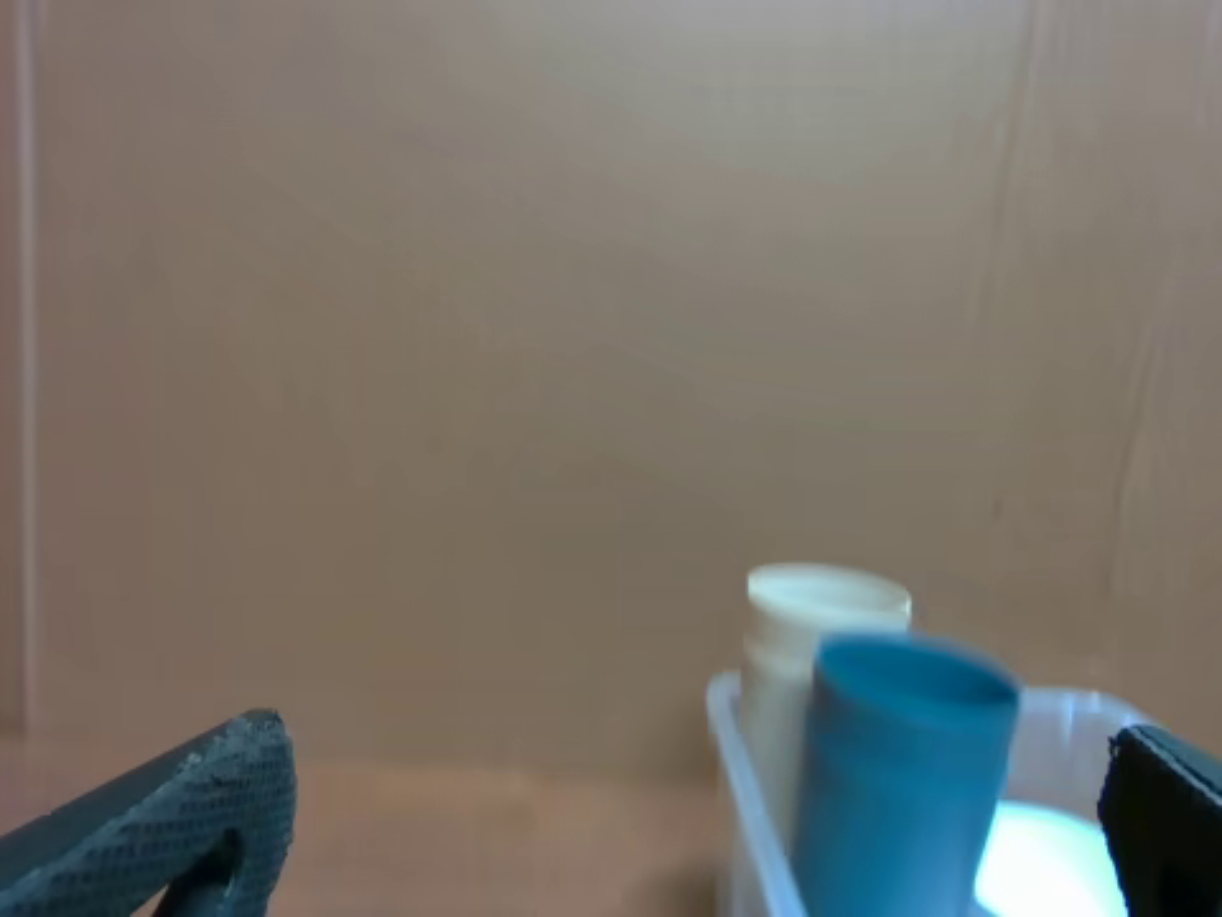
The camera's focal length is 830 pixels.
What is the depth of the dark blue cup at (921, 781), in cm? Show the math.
Real size ≈ 8.1 cm
Edges: (802, 768), (999, 790)
Apparent size = √((999 − 802)² + (790 − 768)²) = 198 px
Distance from the camera = focal length × real size ÷ apparent size = 830 × 8.1 ÷ 198 = 34.0 cm
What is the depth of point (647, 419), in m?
0.606
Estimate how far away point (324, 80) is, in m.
0.550
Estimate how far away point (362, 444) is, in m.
0.594
